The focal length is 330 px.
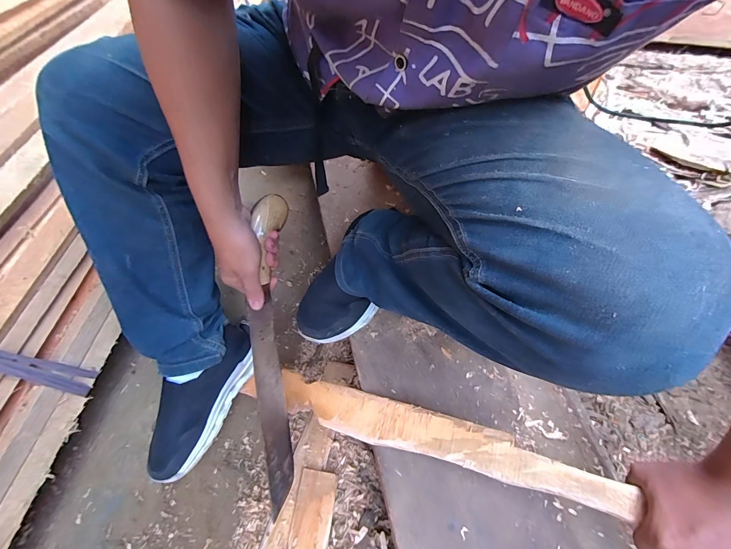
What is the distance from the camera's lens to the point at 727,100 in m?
1.00

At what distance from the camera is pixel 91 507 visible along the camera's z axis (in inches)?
18.99

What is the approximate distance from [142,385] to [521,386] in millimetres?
636

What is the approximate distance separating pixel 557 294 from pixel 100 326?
0.60m

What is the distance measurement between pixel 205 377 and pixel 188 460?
0.413 ft

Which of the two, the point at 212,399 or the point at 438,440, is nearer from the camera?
the point at 438,440

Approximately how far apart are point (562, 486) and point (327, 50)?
1.686 ft

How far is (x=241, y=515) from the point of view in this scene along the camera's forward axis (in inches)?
21.38

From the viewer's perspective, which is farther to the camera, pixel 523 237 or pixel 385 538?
pixel 385 538

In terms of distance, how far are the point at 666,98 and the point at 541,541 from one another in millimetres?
1247

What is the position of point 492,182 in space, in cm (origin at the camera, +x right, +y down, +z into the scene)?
(9.4, -6.9, 24.2)

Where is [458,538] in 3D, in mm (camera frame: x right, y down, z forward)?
(109, 309, 382)

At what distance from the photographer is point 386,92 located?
28.6 cm

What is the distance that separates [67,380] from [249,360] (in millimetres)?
237

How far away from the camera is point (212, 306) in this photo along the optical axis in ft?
1.66

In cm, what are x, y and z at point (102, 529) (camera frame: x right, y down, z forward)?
(-38.6, 37.4, 47.7)

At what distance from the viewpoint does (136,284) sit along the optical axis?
0.43 meters

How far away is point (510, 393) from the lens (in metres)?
0.47

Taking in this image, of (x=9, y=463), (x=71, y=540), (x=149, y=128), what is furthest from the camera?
(x=71, y=540)

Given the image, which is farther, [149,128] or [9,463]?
[9,463]

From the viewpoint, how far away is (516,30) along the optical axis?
190mm

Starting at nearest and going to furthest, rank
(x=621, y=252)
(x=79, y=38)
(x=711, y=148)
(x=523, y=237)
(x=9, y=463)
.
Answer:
(x=621, y=252) → (x=523, y=237) → (x=9, y=463) → (x=79, y=38) → (x=711, y=148)

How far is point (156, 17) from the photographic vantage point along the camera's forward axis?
10.44 inches
